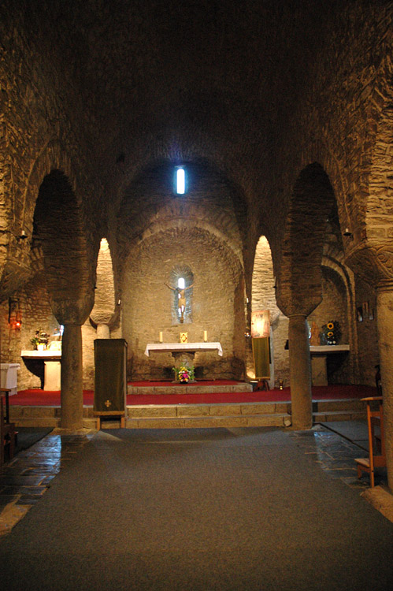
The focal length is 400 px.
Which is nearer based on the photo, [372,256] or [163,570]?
[163,570]

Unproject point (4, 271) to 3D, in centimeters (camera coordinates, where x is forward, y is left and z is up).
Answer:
(425, 203, 25)

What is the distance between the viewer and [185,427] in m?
8.17

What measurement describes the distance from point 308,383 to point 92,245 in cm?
523

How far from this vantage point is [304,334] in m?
8.08

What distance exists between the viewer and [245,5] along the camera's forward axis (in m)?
6.57

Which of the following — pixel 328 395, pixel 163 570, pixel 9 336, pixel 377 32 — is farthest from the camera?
pixel 9 336

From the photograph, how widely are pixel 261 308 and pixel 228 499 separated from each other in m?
8.29

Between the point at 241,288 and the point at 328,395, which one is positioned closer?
the point at 328,395

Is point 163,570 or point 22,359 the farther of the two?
point 22,359

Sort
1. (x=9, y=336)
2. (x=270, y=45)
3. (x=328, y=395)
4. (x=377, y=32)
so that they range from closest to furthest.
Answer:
1. (x=377, y=32)
2. (x=270, y=45)
3. (x=328, y=395)
4. (x=9, y=336)

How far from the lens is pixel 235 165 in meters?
11.4

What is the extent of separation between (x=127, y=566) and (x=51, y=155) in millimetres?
5117

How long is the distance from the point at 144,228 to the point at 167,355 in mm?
4858

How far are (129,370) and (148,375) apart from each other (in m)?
0.83

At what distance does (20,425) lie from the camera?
8391 mm

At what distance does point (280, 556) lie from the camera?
3186 millimetres

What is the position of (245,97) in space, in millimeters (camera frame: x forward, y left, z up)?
(8586, -1042, 4225)

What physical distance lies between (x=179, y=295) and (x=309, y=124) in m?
10.4

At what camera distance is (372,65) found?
4.05 metres

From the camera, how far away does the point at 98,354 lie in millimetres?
8250

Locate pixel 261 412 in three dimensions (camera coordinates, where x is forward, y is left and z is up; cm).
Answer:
(880, -143, -256)

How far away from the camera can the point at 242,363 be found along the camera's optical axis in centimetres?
1388
